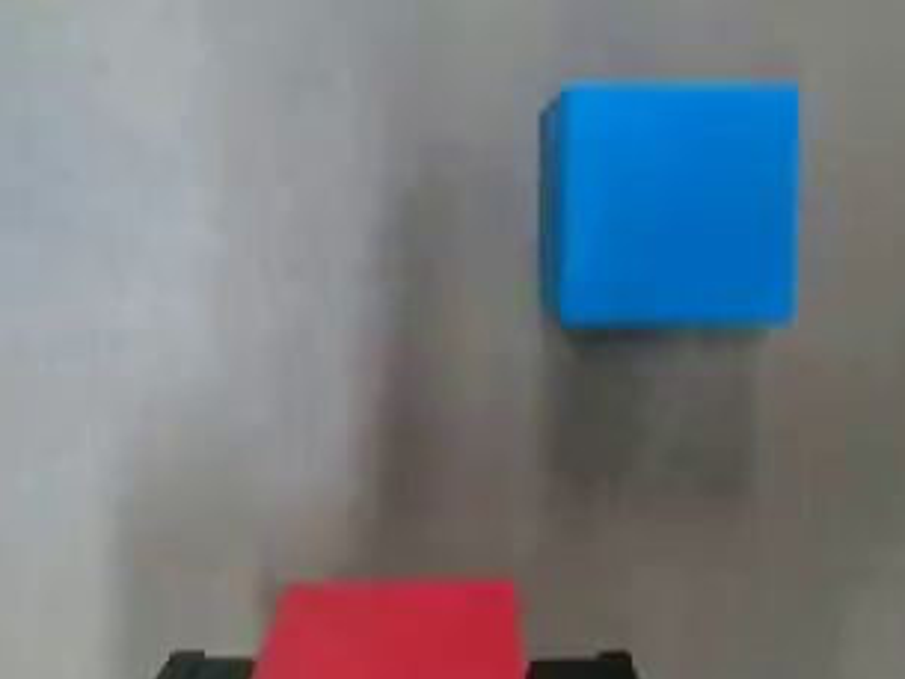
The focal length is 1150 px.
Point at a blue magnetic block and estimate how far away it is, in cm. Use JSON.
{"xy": [666, 182], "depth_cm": 16.7}
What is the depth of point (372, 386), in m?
0.20
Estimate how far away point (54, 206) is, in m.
0.20
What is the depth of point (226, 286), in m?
0.20
